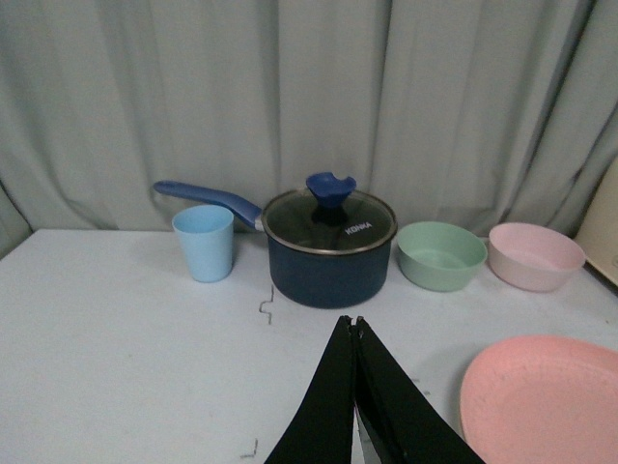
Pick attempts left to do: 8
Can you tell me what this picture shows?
It shows a dark blue pot with a lid, a blue cup, two small bowls and a pink plate on a white surface in front of grey curtains.
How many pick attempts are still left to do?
There are 8 pick attempts left to do.
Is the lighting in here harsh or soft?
Soft and fairly even.
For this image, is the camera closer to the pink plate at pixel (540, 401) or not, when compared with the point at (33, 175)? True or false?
True.
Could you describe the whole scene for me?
A white tabletop stands in front of pale grey curtains, with a light blue cup, a lidded dark blue pot, a green bowl and a pink bowl lined up toward the back. A pink plate sits at the lower right, and part of a cream-coloured object shows at the right edge. The dark tips of a gripper reach in from the bottom.
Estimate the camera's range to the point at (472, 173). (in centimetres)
The camera's distance to the point at (472, 173) comes out to 55.0 centimeters.
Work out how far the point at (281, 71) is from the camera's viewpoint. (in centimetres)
By my estimate, the point at (281, 71) is 45.6 centimeters from the camera.
